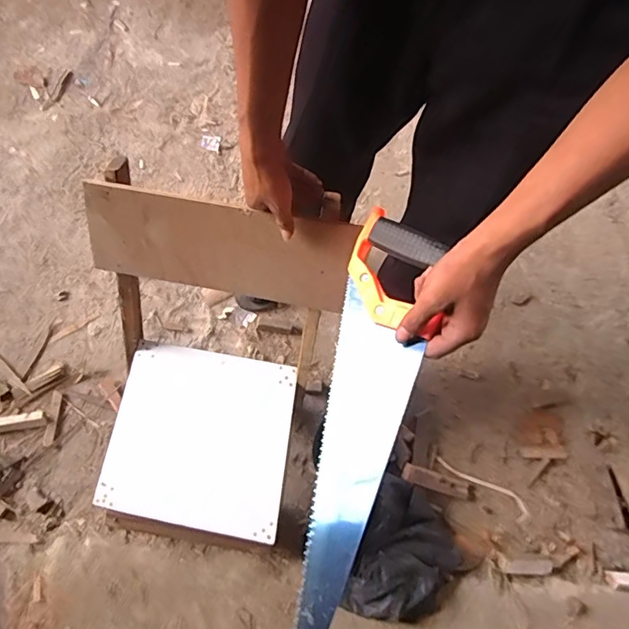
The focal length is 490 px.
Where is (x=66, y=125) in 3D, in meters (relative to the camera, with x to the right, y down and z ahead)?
(-0.664, -0.505, 1.170)

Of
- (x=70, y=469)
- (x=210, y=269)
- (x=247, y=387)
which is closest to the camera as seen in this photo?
(x=210, y=269)

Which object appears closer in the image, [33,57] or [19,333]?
[19,333]

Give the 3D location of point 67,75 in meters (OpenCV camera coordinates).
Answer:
(-0.686, -0.662, 1.200)

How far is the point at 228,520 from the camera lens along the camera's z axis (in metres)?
0.813

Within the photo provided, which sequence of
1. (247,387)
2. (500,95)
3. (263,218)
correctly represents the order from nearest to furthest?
(500,95)
(263,218)
(247,387)

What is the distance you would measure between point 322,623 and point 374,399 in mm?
204

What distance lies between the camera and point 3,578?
87.7cm

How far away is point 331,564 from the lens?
489 mm

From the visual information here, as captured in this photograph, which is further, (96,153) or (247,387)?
(96,153)

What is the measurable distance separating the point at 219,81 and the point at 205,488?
1051mm

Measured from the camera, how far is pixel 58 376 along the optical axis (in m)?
1.012

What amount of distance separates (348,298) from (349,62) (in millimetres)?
269

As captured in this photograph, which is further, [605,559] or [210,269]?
[605,559]

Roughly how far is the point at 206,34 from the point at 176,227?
3.319 ft

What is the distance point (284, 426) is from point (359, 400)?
0.365 metres

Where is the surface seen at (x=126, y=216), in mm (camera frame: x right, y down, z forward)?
(-262, -137, 635)

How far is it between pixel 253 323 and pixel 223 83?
0.697 metres

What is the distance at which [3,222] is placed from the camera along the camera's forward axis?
109.2 centimetres

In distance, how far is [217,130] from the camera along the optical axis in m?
1.261

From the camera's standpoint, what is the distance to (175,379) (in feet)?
2.810

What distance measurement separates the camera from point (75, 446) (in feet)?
3.205

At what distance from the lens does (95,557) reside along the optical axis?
3.016 feet
